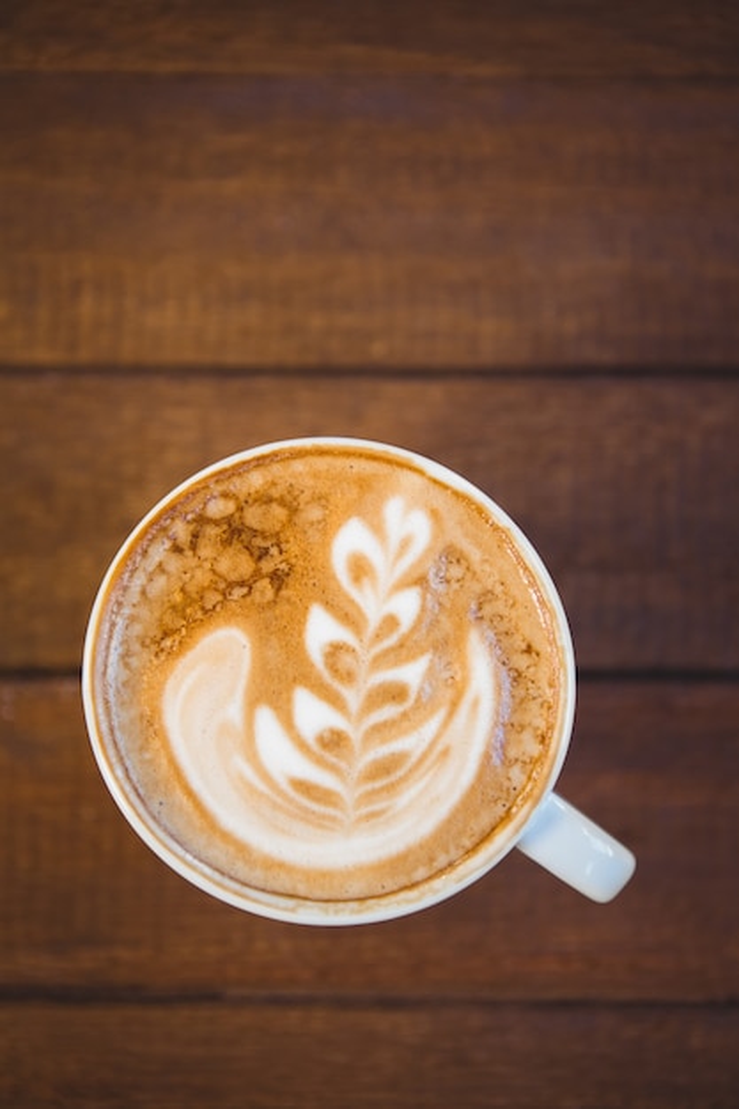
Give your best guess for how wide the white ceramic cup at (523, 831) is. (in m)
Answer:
About 0.090 m across.
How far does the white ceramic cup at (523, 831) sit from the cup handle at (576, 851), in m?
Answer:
I get 0.012 m.
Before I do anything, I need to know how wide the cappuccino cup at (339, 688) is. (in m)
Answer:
Close to 0.097 m.
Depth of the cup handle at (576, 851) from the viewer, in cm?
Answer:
About 35.0 cm.
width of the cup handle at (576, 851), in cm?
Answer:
The cup handle at (576, 851): about 1.3 cm.
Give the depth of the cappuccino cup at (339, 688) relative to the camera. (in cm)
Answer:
The camera is 35.1 cm from the cappuccino cup at (339, 688).
